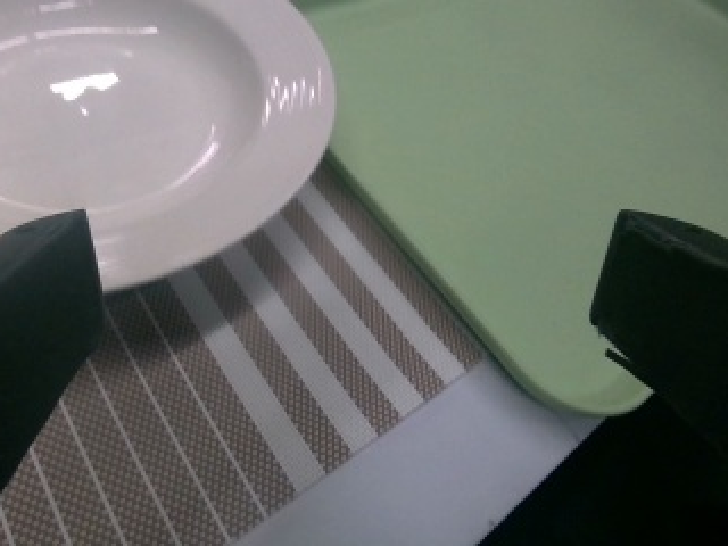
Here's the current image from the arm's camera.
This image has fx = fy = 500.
Input: Which is at a greater distance from the camera, pixel (513, 139) or pixel (292, 487)? Answer in a sentence.
Output: Of pixel (513, 139) and pixel (292, 487), the more remote from the camera is pixel (513, 139).
Input: Could you figure out which of pixel (342, 23) and pixel (299, 478) is farther away? Answer in a sentence.
Output: Comparing pixel (342, 23) with pixel (299, 478), the object at greater depth is pixel (342, 23).
Input: Is it more than 150 mm from the camera to pixel (87, 324)? Yes or no?
Output: no
Input: Between pixel (513, 139) and pixel (342, 23), what's the distance? Answer in a sentence.
Output: The distance of pixel (513, 139) from pixel (342, 23) is about 120 mm.
Input: Compute the depth of pixel (672, 121) in camera coordinates. Answer in a sentence.
Output: In camera coordinates, pixel (672, 121) has a depth of 313 mm.
Input: At what distance from the camera does pixel (592, 499) appear? Answer in a sentence.
Output: The depth at pixel (592, 499) is 184 mm.
Input: Distance between pixel (292, 487) and pixel (299, 478) please
Answer in a sentence.
Output: The direct distance between pixel (292, 487) and pixel (299, 478) works out to 4 mm.
